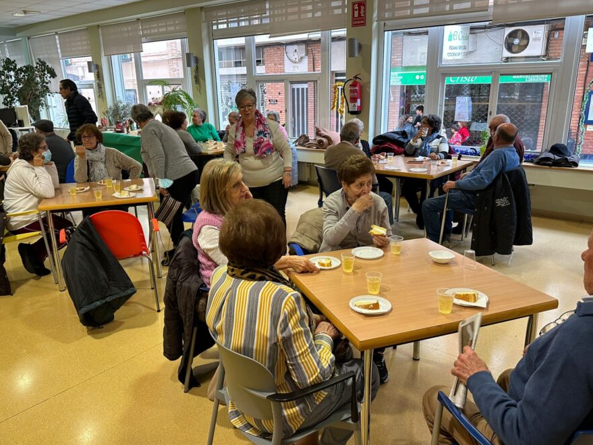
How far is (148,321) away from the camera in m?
3.23

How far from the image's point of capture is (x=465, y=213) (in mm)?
4286

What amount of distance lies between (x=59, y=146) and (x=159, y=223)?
4.47 feet

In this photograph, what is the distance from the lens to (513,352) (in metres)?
2.76

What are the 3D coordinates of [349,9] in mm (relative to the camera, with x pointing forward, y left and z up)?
(6347, -716, 2872)

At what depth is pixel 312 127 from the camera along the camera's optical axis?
303 inches

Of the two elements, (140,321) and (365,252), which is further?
(140,321)

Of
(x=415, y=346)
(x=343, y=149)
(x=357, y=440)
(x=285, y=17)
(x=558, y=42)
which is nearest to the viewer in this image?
(x=357, y=440)

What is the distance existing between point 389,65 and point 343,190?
4550 mm

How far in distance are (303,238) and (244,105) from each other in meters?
1.63

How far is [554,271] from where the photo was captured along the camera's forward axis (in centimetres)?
400

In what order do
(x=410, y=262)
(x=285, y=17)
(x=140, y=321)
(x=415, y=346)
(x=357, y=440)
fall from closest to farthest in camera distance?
(x=357, y=440), (x=410, y=262), (x=415, y=346), (x=140, y=321), (x=285, y=17)

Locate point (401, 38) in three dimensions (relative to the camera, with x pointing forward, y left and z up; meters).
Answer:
(6.42, -1.42, 2.51)

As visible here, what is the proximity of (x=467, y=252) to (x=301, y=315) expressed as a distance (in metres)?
1.13

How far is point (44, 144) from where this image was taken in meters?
3.66

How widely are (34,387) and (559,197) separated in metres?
5.63

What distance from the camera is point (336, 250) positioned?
8.43ft

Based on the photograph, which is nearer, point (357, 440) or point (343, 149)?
point (357, 440)

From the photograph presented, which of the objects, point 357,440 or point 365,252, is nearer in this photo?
point 357,440

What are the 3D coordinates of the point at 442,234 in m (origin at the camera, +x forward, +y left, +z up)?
(4.35, -1.36, -0.12)

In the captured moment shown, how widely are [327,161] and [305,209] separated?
1.89m

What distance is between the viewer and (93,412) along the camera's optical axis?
89.1 inches

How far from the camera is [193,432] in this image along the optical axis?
2126 mm
